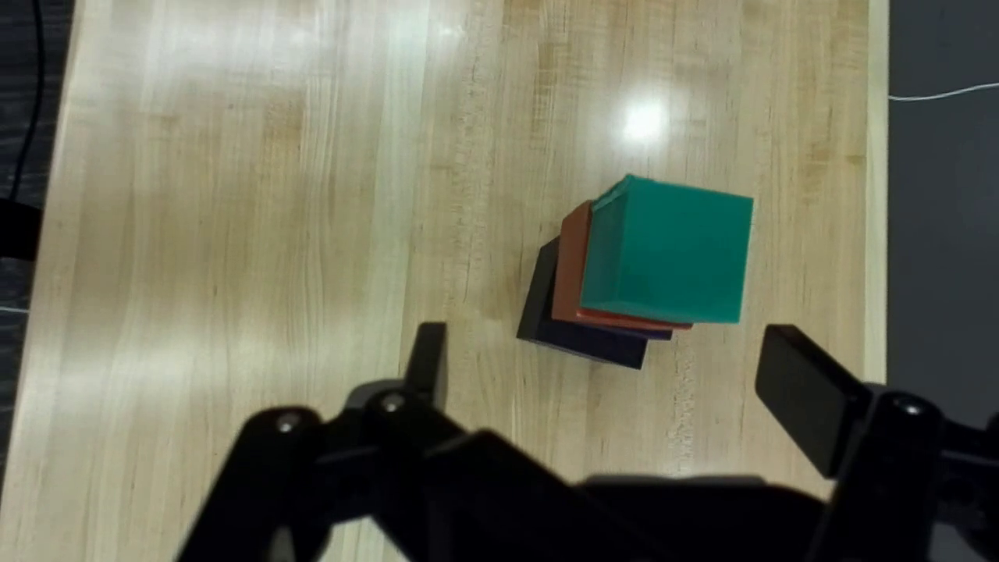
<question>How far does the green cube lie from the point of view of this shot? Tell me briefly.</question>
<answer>Its depth is about 19.4 centimeters.</answer>
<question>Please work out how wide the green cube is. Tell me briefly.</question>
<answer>It measures about 5.7 centimeters.</answer>
